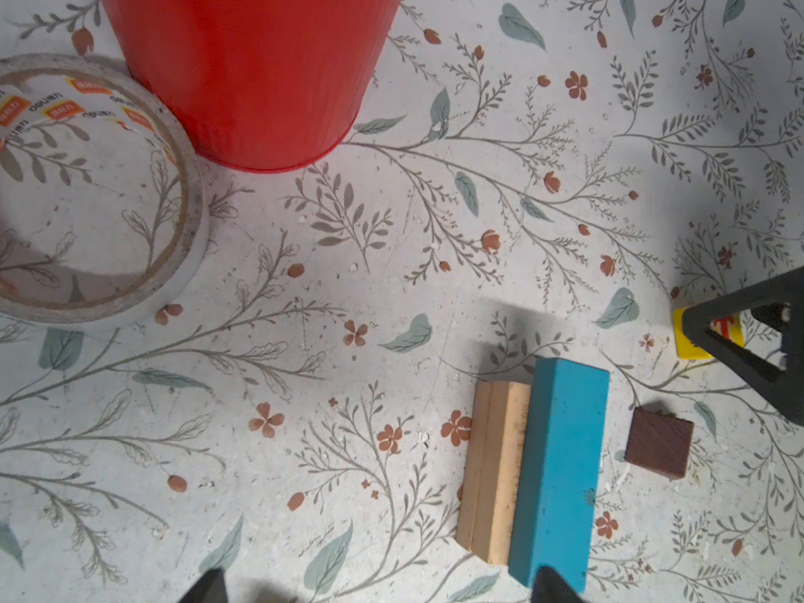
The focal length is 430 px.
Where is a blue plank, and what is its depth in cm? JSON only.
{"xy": [564, 432], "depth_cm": 18.1}
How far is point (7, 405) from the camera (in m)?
0.161
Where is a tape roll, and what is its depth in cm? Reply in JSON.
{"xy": [51, 177], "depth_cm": 17.0}
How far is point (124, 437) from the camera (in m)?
0.172
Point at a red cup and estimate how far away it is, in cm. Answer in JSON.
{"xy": [253, 48], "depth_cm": 12.4}
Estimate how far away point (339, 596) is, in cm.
19.3
